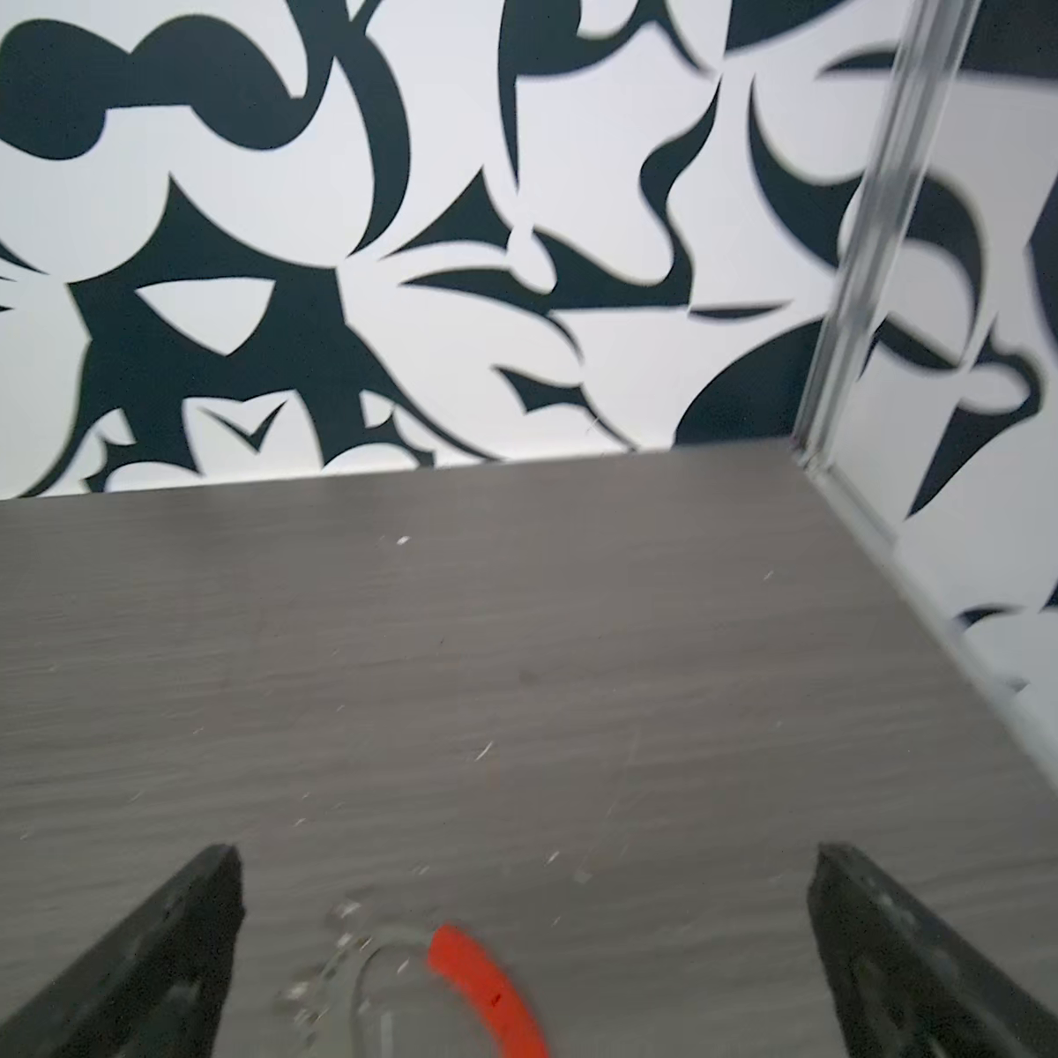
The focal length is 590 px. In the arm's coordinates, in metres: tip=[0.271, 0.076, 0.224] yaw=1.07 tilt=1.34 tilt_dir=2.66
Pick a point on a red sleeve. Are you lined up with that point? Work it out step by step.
Red sleeve: pixel (485, 984)
Where the gripper would land if lowered vertically: below the image
Gap right in the image: about -0.037 m
Gap up in the image: about 0.046 m
Image right, in the arm's axes = (cos(yaw), sin(yaw)) = (cos(1.07), sin(1.07)) = (0.480, 0.877)
Image up, in the arm's axes = (-sin(yaw), cos(yaw)) = (-0.877, 0.480)
Move = gap right * image right + gap up * image up = -0.037 * (0.480, 0.877) + 0.046 * (-0.877, 0.480) = (-0.058, -0.010) m
Goal = tip + move = (0.271, 0.076) + (-0.058, -0.010) = (0.213, 0.066) m
Length of the move = sqrt((-0.058)^2 + (-0.010)^2) = 0.059 m
Lined up (within 0.02 m)? 0.059 >= 0.02, so no
